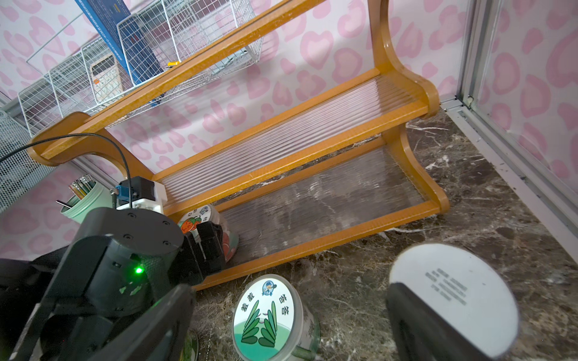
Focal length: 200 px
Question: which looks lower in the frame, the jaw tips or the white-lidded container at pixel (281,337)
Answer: The white-lidded container at pixel (281,337)

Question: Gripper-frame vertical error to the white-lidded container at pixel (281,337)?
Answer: 14.0 cm down

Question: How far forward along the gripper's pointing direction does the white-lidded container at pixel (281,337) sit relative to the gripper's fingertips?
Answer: About 5.7 cm

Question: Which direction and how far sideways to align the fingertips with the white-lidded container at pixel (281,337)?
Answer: 0.6 cm to the left

